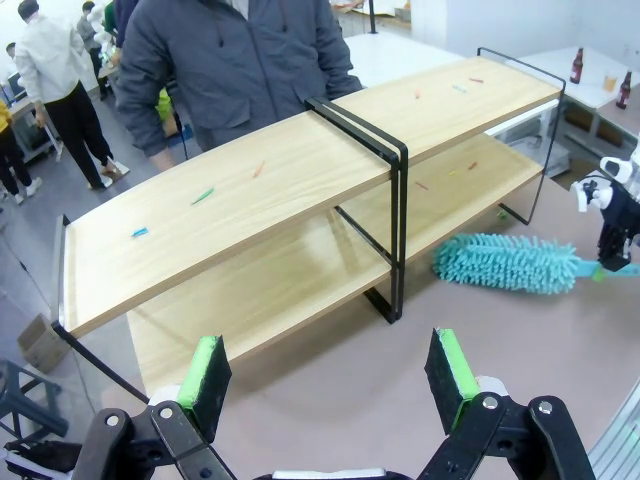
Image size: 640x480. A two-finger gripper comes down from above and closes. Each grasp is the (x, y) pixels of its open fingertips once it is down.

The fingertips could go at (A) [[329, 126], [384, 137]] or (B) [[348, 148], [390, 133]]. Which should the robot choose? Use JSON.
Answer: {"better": "B", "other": "finger_hits_object"}

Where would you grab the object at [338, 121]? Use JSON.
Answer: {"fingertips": [[333, 145], [376, 120]]}

